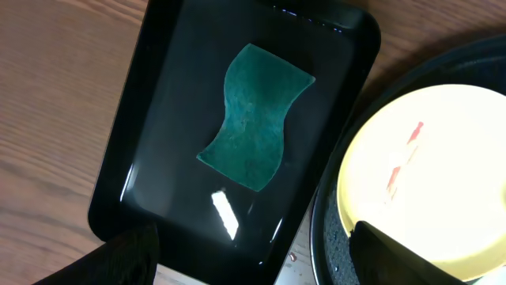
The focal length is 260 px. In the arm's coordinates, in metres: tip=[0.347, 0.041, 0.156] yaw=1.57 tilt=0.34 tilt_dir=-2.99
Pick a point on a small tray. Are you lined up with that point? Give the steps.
Small tray: at (471, 66)
Spot straight below the gripper: (262, 161)
Error right in the image ≈ 0.188 m
Error up in the image ≈ 0.088 m
Image right, in the arm's axes = (cos(yaw), sin(yaw)) = (cos(1.57), sin(1.57)) = (0.001, 1.000)
Image up, in the arm's axes = (-sin(yaw), cos(yaw)) = (-1.000, 0.001)
Move = error right * image right + error up * image up = 0.188 * (0.001, 1.000) + 0.088 * (-1.000, 0.001) = (-0.088, 0.188) m
New position = tip + move = (0.347, 0.041) + (-0.088, 0.188) = (0.259, 0.229) m
Length of the move = sqrt((-0.088)^2 + 0.188^2) = 0.208 m
Lined up (within 0.02 m)? 0.208 >= 0.02, so no
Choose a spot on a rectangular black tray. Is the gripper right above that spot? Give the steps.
Rectangular black tray: at (156, 185)
Spot straight below the gripper: (262, 161)
Error right in the image ≈ -0.113 m
Error up in the image ≈ -0.033 m
Image right, in the arm's axes = (cos(yaw), sin(yaw)) = (cos(1.57), sin(1.57)) = (0.001, 1.000)
Image up, in the arm's axes = (-sin(yaw), cos(yaw)) = (-1.000, 0.001)
Move = error right * image right + error up * image up = -0.113 * (0.001, 1.000) + (-0.033) * (-1.000, 0.001) = (0.033, -0.113) m
New position = tip + move = (0.347, 0.041) + (0.033, -0.113) = (0.380, -0.072) m
Length of the move = sqrt(0.033^2 + (-0.113)^2) = 0.118 m
Lined up (within 0.02 m)? 0.118 >= 0.02, so no
